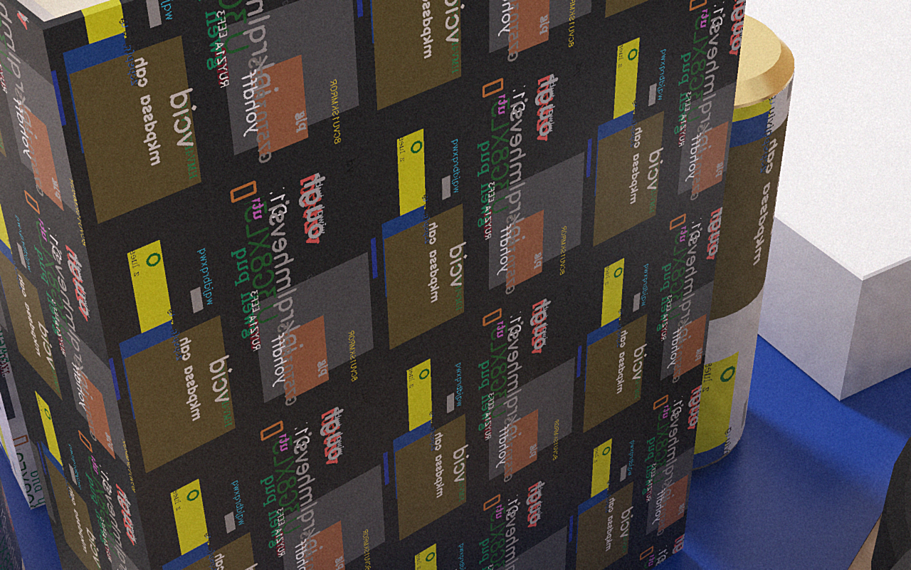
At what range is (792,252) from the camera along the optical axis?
0.472 metres

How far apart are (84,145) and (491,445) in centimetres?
14.0

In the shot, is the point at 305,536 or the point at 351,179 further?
the point at 305,536

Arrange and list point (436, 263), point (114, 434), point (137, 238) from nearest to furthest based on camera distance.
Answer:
point (137, 238) → point (114, 434) → point (436, 263)

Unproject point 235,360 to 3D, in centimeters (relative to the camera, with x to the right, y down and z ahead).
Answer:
(-4.1, 1.4, 27.6)

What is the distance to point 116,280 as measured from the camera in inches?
9.80

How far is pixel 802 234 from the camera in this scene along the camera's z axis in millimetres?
465

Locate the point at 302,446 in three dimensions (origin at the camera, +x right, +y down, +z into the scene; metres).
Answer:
(-0.031, 0.032, 0.299)

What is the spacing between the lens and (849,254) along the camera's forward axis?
456 mm

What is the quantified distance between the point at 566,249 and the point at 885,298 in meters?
0.173

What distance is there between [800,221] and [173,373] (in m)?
0.260

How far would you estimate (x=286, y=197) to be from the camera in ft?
0.868

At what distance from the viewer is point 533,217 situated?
312 mm

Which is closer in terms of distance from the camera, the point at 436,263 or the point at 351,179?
the point at 351,179

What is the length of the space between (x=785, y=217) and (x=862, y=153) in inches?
1.94

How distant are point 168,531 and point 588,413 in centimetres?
11.6

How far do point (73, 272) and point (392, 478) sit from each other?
98 mm

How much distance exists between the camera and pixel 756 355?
1.626ft

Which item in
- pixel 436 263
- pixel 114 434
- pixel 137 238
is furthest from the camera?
pixel 436 263

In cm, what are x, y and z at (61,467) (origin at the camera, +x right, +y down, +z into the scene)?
(-8.3, 3.8, 31.3)

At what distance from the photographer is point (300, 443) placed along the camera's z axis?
0.299 metres

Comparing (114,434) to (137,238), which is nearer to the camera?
(137,238)

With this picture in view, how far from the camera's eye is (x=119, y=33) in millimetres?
227
